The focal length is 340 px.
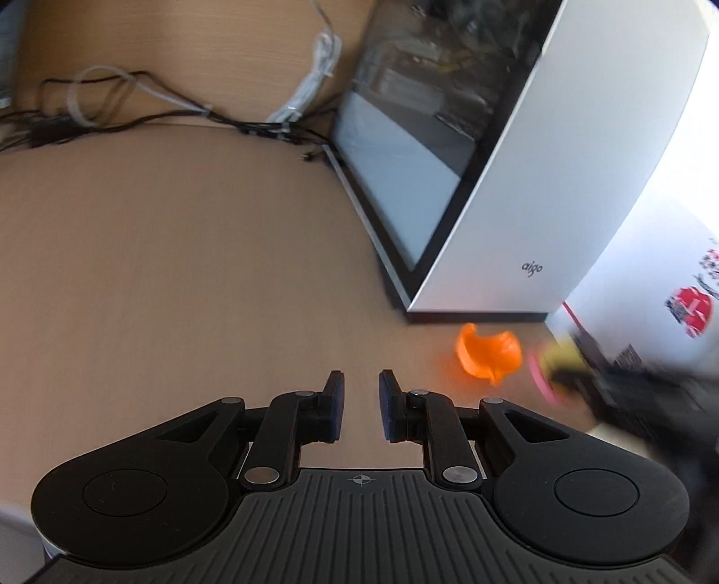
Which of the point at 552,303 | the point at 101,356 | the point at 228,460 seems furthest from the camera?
the point at 552,303

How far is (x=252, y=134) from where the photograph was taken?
18.55 inches

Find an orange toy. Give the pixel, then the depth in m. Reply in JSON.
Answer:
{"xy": [489, 354], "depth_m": 0.239}

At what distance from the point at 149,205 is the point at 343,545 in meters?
0.332

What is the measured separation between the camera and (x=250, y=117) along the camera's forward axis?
46.4 centimetres

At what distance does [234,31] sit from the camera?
35.2 centimetres

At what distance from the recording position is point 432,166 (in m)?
0.243

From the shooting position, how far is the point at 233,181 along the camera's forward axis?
1.157 ft

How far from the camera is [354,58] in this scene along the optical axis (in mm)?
410

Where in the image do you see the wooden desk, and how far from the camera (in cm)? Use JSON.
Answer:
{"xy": [179, 269], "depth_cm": 23.2}

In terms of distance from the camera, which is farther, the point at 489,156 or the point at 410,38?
the point at 410,38

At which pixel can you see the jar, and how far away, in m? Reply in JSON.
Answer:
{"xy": [555, 366], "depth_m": 0.291}

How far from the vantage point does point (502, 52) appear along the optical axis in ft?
0.544

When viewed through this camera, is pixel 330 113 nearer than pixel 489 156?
No

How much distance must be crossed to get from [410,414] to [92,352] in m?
0.188

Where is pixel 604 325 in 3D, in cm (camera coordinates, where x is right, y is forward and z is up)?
(24.7, 27.8, -2.4)

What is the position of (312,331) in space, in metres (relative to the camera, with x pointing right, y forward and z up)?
(-0.033, 0.234, -0.021)

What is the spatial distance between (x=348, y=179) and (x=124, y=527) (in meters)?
0.398

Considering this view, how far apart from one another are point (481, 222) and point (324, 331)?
13.5 centimetres

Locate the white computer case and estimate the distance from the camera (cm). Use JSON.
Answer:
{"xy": [561, 179], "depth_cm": 21.2}

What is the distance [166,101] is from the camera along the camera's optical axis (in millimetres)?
394
